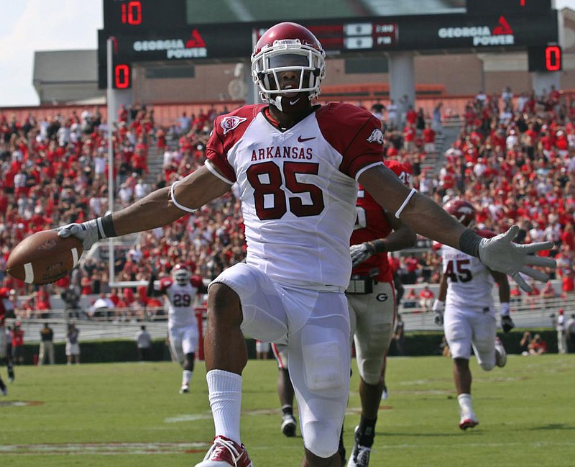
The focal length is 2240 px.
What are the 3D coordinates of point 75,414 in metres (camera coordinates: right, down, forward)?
(-2.13, 1.82, 22.50)

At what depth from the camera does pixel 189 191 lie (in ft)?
33.0

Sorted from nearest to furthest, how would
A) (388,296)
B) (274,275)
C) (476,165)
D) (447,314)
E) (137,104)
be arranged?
1. (274,275)
2. (388,296)
3. (447,314)
4. (476,165)
5. (137,104)

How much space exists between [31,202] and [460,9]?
12.6 metres

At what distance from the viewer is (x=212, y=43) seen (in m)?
61.9

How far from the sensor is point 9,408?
81.1 ft

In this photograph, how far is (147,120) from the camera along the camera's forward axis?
216 ft

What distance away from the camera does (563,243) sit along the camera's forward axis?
154 feet

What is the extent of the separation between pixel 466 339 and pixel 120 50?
4400cm

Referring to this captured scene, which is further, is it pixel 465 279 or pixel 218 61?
pixel 218 61

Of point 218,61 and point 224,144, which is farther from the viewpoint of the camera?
point 218,61

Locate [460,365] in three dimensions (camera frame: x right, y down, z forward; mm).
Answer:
(1438, 1100, 18641)

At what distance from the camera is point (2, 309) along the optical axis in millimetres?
31312

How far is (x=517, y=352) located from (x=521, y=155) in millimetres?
11157

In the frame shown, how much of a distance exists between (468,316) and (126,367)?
22261 mm

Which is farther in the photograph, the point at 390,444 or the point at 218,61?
the point at 218,61

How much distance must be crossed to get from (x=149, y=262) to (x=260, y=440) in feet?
118

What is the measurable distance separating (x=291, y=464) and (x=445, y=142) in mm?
49027

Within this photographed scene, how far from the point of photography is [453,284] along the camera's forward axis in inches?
794

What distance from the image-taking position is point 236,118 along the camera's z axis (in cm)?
982

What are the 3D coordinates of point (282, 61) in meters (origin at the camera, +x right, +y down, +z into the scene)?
(-0.02, -0.73, 9.56)

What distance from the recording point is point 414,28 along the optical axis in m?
60.6

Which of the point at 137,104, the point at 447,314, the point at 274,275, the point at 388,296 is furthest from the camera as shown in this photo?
the point at 137,104
